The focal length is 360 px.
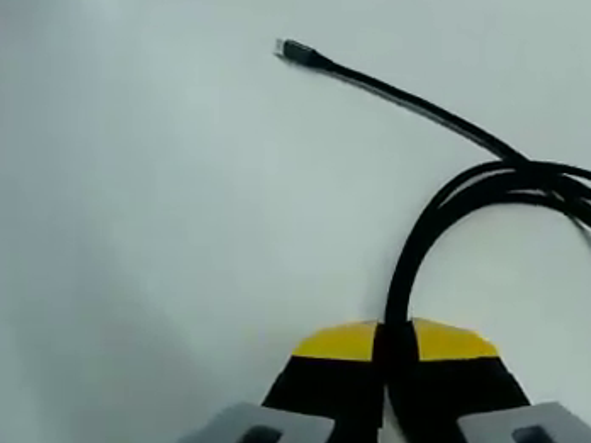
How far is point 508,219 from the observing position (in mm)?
141

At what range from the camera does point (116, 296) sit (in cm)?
14.8

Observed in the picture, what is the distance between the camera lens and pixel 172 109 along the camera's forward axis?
0.615 ft

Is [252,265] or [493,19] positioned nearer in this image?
[252,265]

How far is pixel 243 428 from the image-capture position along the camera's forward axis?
65 mm

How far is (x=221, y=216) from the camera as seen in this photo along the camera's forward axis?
15.8 centimetres

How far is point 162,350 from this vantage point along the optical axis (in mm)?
137

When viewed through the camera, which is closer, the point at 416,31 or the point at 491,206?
the point at 491,206

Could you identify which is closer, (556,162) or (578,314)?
(578,314)

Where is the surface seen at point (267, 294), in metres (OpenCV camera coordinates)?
(-0.012, 0.029, 0.142)

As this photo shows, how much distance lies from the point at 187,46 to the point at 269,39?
5.6 centimetres

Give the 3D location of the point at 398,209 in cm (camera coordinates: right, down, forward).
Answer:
(4.4, -0.5, 15.0)

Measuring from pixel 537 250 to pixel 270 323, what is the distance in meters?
0.119

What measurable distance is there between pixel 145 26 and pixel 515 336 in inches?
11.84

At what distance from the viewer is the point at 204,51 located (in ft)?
0.672

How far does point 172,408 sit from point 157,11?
264mm

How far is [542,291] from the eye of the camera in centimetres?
12.6

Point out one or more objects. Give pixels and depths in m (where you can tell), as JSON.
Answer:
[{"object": "black Type-C cable", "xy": [578, 202]}, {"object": "white table", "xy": [168, 197], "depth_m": 0.165}]
